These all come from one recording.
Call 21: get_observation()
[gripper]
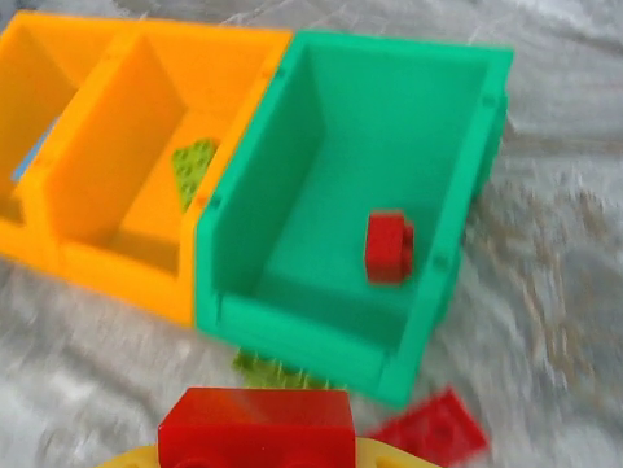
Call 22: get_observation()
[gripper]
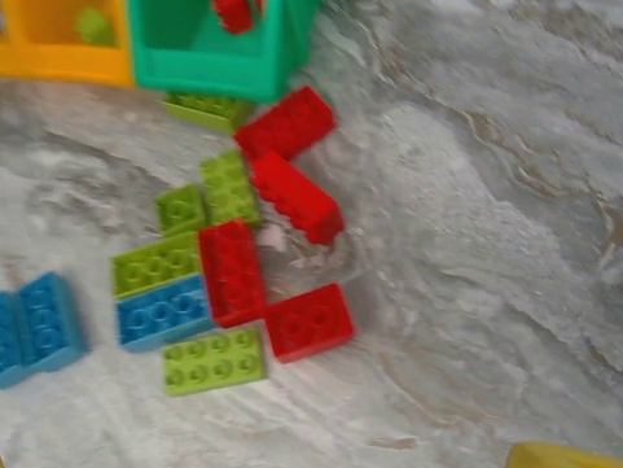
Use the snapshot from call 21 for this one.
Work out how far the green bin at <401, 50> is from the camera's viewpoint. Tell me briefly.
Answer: The estimated depth of the green bin at <401, 50> from the camera is 269 mm.
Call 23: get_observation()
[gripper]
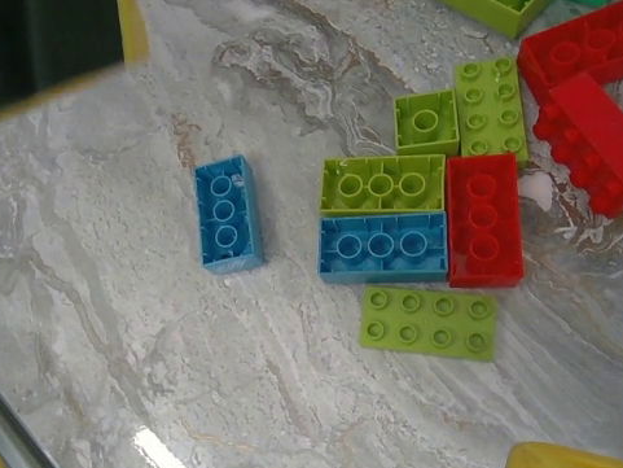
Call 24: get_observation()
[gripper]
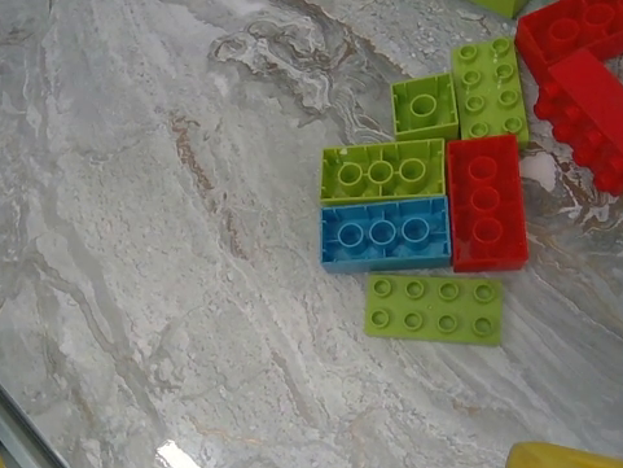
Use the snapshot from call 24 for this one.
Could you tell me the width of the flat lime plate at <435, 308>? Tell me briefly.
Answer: Edge to edge, the flat lime plate at <435, 308> spans 32 mm.
